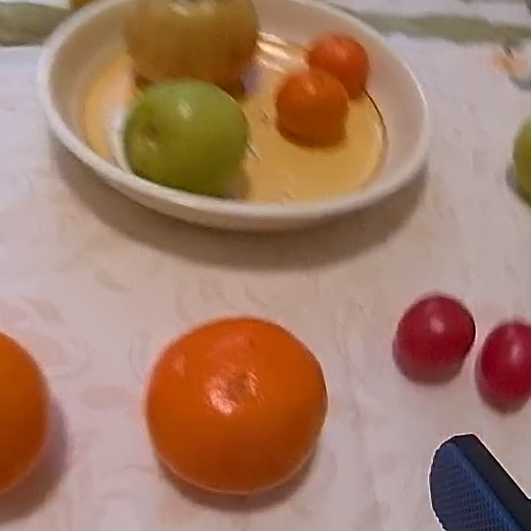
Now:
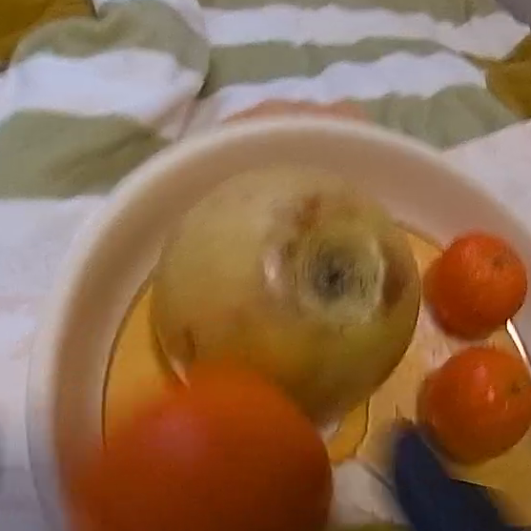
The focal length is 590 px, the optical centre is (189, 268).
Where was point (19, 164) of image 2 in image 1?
hidden
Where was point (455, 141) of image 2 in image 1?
hidden
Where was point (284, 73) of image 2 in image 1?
hidden
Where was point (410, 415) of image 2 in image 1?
[272, 117]
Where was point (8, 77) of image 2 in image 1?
hidden
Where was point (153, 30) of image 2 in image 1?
hidden
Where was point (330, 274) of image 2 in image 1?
out of view
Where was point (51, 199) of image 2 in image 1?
hidden
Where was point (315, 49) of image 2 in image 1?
hidden
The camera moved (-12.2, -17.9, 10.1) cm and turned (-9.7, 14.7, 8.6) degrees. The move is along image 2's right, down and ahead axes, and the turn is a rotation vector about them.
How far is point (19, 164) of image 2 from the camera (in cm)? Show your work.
Match in image 1: hidden, so can't triangulate
Estimated depth: about 37.1 cm
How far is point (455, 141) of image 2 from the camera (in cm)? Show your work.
Match in image 1: hidden, so can't triangulate
Estimated depth: about 46.6 cm
